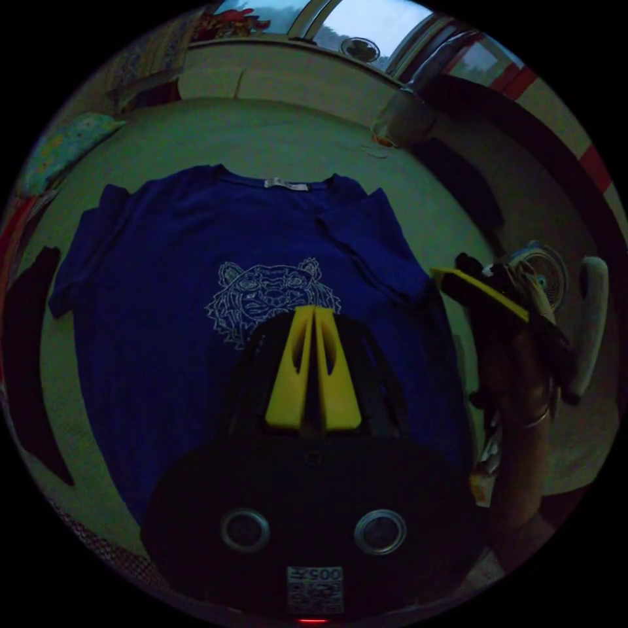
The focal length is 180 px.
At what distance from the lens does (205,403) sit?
222 mm

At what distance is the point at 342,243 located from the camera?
0.404 metres

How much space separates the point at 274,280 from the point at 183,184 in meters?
0.337

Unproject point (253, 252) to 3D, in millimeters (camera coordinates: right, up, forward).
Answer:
(-120, 128, 323)

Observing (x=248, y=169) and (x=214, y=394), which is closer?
(x=214, y=394)

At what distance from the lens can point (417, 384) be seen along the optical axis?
353 mm

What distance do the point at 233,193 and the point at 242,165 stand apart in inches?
6.38

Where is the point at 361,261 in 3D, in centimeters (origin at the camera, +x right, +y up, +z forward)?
(10.4, 13.4, 40.6)

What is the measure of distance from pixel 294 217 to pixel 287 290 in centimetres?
18.6

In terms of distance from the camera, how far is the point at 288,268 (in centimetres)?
34.1

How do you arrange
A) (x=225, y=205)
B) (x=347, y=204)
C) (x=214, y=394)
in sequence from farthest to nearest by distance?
(x=347, y=204), (x=225, y=205), (x=214, y=394)

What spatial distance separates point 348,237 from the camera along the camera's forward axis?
415 millimetres

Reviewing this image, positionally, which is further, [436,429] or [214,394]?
[436,429]

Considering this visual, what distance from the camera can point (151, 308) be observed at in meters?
0.227

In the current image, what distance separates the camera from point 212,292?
27.7cm

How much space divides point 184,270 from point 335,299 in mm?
285

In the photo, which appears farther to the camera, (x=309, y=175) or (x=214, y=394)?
(x=309, y=175)

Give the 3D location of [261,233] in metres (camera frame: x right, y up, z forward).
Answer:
(-0.111, 0.174, 0.341)

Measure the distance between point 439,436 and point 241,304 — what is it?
522mm

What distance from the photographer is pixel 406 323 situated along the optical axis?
15.43 inches

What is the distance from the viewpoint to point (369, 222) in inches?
17.95

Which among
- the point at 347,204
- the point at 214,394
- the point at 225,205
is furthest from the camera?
the point at 347,204

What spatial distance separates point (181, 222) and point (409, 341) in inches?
21.60
